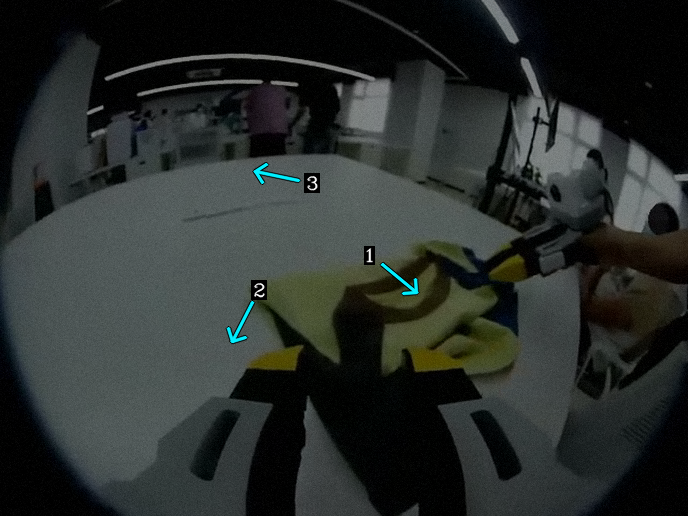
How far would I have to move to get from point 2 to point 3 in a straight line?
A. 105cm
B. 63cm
B. 63cm
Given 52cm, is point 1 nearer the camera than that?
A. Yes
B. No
A. Yes
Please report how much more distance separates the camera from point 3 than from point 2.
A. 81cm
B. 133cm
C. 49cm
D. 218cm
C. 49cm
